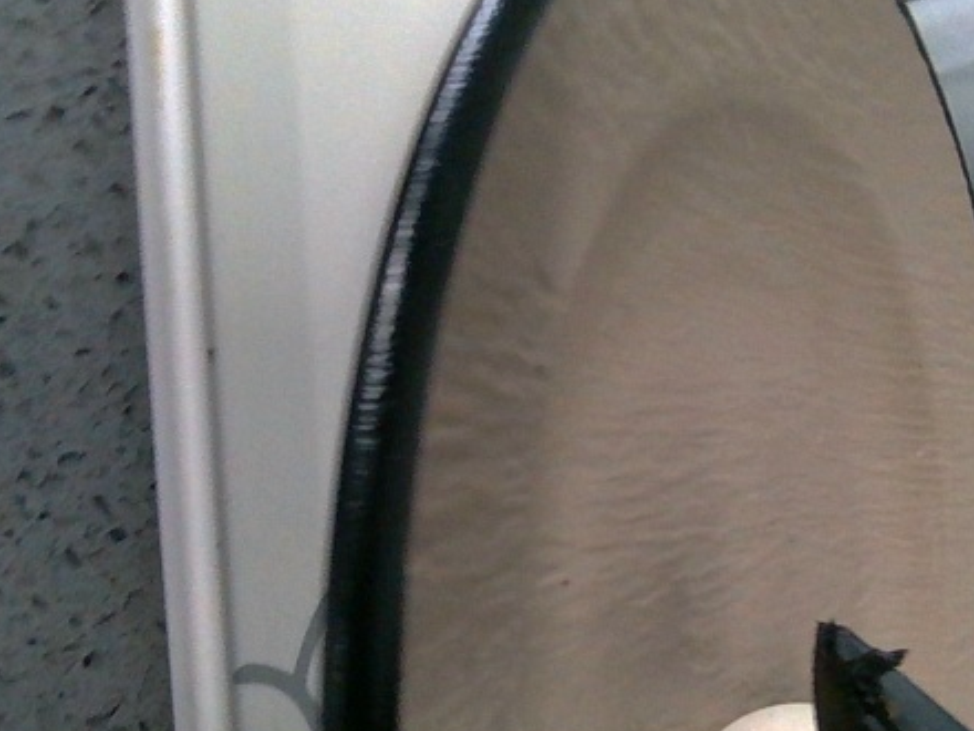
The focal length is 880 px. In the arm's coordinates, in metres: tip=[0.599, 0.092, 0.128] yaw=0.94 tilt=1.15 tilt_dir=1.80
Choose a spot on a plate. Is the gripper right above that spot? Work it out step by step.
Plate: at (678, 402)
Where the gripper would land: (559, 649)
Gap right in the image ≈ 0.027 m
Gap up in the image ≈ 0.037 m
Image right, in the arm's axes = (cos(yaw), sin(yaw)) = (cos(0.94), sin(0.94)) = (0.590, 0.808)
Image up, in the arm's axes = (-sin(yaw), cos(yaw)) = (-0.808, 0.590)
Move = gap right × image right + gap up × image up = 0.027 × (0.590, 0.808) + 0.037 × (-0.808, 0.590) = (-0.014, 0.044) m
New position = tip + move = (0.599, 0.092) + (-0.014, 0.044) = (0.585, 0.136) m
Length of the move = √((-0.014)² + 0.044²) = 0.046 m
Lined up (within 0.02 m)? 0.046 ≥ 0.02, so no
